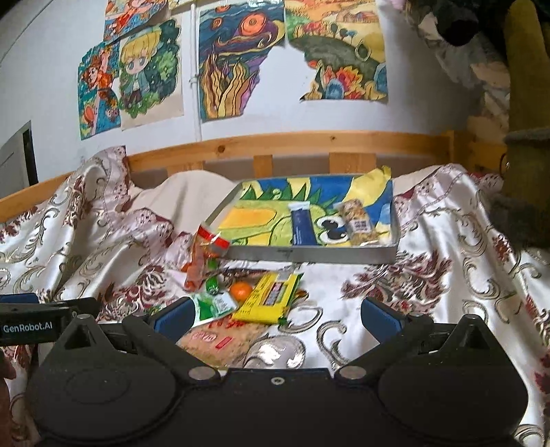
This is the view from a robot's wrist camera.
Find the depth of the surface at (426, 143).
53.5 cm

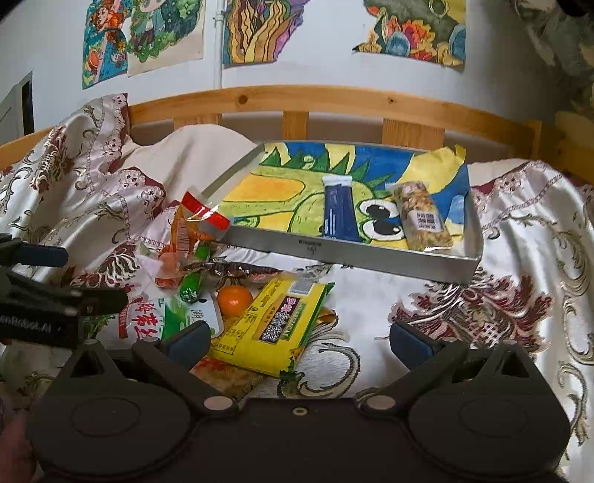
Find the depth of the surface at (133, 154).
46.8 cm

